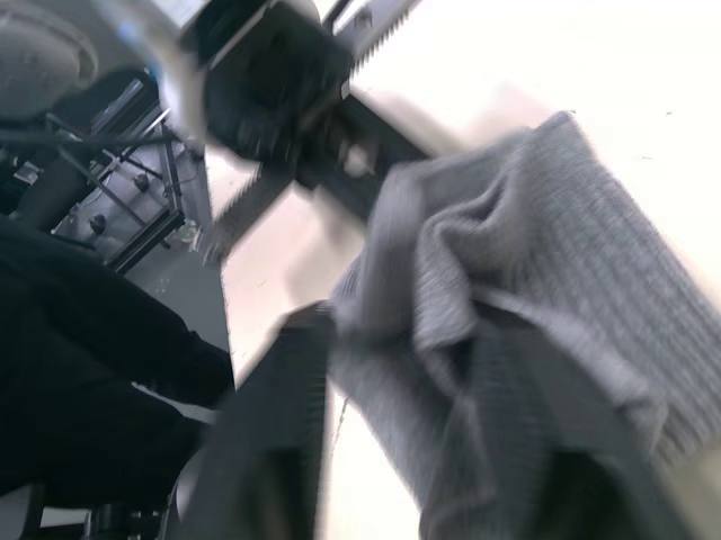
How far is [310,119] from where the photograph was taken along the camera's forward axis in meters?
0.14

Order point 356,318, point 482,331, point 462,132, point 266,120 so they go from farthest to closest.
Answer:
1. point 462,132
2. point 266,120
3. point 356,318
4. point 482,331

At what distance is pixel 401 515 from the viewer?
0.13 m

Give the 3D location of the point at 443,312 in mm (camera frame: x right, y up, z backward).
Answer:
(17, -9, -87)

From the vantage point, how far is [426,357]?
3.65 inches

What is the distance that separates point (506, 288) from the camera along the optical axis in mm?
109

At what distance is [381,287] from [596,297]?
52 millimetres

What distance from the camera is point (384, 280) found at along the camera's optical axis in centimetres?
10.2

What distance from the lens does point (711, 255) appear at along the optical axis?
0.11m

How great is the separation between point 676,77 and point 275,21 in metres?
0.14

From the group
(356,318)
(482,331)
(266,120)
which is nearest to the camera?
(482,331)

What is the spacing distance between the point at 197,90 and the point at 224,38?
0.068 feet

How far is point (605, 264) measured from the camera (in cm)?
10.8

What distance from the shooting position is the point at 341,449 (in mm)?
149

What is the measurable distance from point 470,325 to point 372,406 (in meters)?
0.04

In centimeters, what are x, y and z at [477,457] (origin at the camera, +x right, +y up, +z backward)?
(2.5, -4.0, -9.2)

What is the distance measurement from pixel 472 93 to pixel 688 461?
160mm

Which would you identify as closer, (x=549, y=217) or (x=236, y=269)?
(x=549, y=217)

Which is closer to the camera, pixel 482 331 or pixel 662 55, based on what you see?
pixel 482 331

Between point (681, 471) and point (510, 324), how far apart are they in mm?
54

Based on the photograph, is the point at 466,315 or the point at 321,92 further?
the point at 321,92

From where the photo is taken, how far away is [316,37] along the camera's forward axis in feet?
0.41

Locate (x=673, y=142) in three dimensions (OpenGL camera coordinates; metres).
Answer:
(0.100, 0.040, -0.138)
